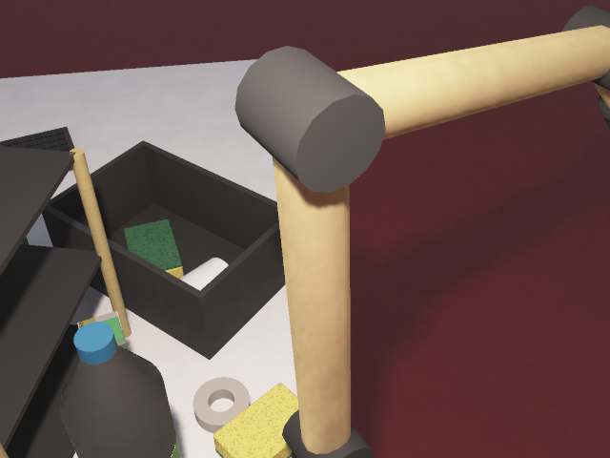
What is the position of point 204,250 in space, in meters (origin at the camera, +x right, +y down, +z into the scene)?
(-0.156, 0.033, 1.041)

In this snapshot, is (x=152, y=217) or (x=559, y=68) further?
(x=152, y=217)

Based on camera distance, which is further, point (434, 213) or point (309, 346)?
point (434, 213)

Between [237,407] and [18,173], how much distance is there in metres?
0.367

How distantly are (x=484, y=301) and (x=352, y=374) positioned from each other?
1.542 ft

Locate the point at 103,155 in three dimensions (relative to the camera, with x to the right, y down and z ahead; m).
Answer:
(-0.371, -0.136, 1.235)

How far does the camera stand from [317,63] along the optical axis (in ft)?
1.342

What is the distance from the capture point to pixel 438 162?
2.430m

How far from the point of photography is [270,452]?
0.749 metres

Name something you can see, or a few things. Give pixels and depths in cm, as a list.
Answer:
- bottle (115,401): 53.6 cm
- sponge (155,245): 100.7 cm

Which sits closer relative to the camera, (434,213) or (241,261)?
(241,261)

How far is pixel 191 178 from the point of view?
1.022 meters

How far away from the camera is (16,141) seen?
1.237 m

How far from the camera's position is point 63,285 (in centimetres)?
77.6

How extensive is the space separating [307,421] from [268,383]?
0.788 feet

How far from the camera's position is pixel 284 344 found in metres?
0.907

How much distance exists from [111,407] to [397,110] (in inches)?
12.71

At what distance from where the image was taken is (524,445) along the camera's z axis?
1.587 m
